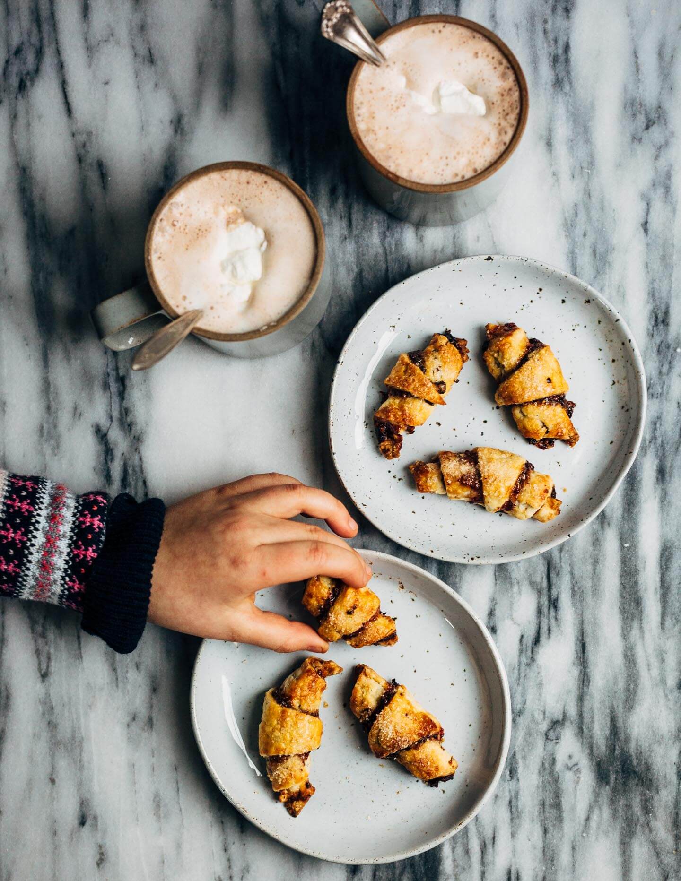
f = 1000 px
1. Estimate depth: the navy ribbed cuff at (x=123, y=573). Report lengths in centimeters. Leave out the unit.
50.4
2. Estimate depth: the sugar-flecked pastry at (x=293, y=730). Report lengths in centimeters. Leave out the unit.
52.3
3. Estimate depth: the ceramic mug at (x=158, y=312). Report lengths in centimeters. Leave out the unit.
48.2
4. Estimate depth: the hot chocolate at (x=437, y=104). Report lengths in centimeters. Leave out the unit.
48.2
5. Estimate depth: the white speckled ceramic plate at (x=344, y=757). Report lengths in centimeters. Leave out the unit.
54.8
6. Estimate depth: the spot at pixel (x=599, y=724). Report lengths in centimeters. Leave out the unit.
56.1
